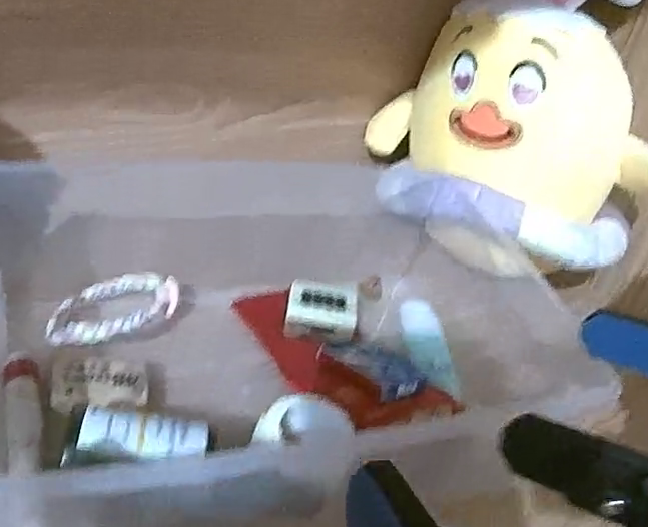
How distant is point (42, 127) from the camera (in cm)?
32.4

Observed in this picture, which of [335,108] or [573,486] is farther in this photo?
[335,108]

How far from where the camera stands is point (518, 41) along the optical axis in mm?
340

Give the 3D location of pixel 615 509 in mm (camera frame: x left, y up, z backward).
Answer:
(-78, -57, -134)

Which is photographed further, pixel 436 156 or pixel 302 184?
pixel 436 156

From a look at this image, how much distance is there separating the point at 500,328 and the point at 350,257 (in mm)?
98

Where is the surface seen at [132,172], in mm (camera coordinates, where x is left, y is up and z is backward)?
(83, 41, -261)

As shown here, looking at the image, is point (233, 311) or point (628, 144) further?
point (628, 144)

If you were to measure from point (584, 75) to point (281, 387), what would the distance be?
25.1cm

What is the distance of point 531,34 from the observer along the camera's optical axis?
1.111ft

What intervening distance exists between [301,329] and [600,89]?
0.231 metres

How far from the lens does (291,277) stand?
34.8 centimetres

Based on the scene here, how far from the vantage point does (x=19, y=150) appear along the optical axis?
324 mm

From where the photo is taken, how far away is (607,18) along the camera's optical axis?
0.391 m

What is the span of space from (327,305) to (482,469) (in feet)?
0.366

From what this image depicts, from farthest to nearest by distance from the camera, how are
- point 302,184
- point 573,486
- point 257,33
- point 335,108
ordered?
point 335,108, point 257,33, point 302,184, point 573,486

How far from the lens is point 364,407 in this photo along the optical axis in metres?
0.254

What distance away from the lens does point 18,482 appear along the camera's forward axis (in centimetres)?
13.2

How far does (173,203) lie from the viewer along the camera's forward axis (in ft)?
0.926

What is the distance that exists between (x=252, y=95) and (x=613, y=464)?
0.317 metres

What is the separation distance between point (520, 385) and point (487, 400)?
2.7 cm

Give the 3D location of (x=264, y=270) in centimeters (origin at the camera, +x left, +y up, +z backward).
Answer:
(3.2, -0.4, -33.4)

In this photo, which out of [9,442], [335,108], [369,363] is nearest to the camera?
[9,442]
